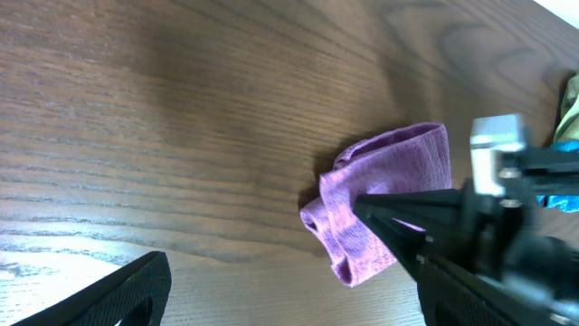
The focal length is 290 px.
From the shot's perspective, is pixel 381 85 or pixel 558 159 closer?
pixel 558 159

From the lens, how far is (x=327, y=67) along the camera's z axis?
274mm

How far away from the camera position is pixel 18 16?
0.18 metres

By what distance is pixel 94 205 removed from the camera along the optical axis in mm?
201

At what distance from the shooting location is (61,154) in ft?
0.62

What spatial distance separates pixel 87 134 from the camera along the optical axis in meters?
0.20

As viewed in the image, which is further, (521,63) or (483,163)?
(521,63)

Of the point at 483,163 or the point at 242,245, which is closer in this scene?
the point at 483,163

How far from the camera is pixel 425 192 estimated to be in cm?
22.8

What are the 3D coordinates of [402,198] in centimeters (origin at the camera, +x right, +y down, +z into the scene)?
(8.5, 2.7, 22.8)

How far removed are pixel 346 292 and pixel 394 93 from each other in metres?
0.22

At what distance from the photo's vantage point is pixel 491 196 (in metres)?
0.18

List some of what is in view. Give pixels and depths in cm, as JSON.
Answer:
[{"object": "wood table", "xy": [181, 118], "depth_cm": 22.1}]

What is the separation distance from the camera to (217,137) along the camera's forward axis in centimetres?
23.4

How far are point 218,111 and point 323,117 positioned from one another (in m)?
0.10

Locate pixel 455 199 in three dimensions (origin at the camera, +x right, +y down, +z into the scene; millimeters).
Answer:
(118, 26, 211)

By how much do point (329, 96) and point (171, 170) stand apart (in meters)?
0.15
